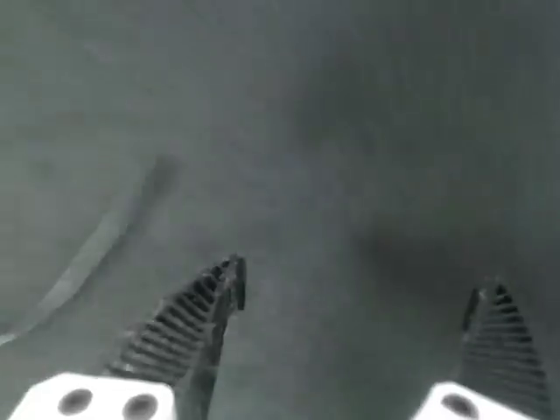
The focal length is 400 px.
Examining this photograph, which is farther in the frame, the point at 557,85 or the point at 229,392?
the point at 229,392

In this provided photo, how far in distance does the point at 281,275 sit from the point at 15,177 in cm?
14.2

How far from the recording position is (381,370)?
0.194 metres

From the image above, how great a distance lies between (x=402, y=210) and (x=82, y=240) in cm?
15.7

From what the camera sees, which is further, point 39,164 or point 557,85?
point 39,164

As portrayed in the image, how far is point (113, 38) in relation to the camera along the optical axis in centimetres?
18.9

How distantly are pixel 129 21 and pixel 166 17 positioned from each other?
0.057 feet

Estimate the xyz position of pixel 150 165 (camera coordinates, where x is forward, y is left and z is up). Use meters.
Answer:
(0.194, 0.061, 0.019)

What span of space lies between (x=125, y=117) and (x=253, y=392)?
0.150m

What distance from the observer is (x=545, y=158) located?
177 mm

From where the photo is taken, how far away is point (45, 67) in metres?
0.195

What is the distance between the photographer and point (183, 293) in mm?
106

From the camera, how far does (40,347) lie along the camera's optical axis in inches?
8.19

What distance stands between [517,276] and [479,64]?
0.098 m

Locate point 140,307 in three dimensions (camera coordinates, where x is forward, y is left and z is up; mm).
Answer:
(201, 68, -52)

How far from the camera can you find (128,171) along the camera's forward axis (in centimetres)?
19.5

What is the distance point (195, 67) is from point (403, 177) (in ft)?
0.359

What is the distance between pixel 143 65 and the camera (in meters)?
0.189

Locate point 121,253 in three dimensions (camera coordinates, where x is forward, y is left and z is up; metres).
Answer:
(0.199, 0.077, -0.024)

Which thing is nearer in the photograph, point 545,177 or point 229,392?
point 545,177

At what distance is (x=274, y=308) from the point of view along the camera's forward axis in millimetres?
195
